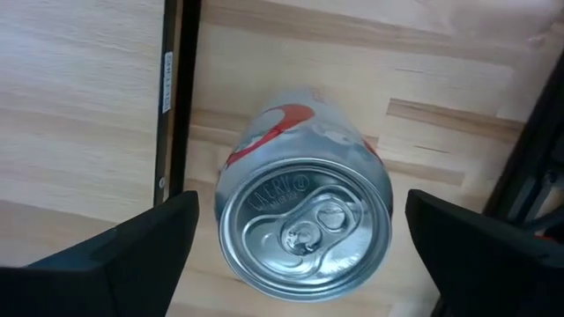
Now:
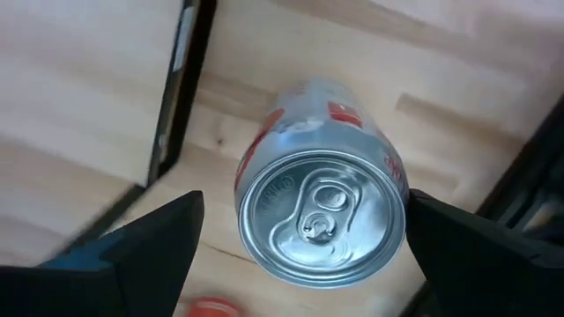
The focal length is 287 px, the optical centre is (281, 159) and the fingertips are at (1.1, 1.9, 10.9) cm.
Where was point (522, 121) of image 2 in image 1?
[516, 105]
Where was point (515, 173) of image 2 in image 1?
[518, 160]
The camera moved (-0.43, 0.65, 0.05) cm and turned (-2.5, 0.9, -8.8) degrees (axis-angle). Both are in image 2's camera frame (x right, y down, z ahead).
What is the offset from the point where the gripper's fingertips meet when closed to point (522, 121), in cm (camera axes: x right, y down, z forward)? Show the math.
Same point in image 1: (516, 105)
Lens distortion: small
With the camera's turn undone = (516, 105) rotated by (2.5, -0.9, 8.8) degrees = (516, 129)
Disparity in y = 129 - 121 = 8 px, too small to triangulate
Depth by eye ~ 19.6 cm
Right of the camera ~ 16.7 cm
Down from the camera ~ -2.7 cm
Offset = (right, down, depth) - fingertips = (16.7, -2.7, 19.6) - (1.1, 1.9, 10.9) = (15.6, -4.6, 8.7) cm
Between the fingers? no
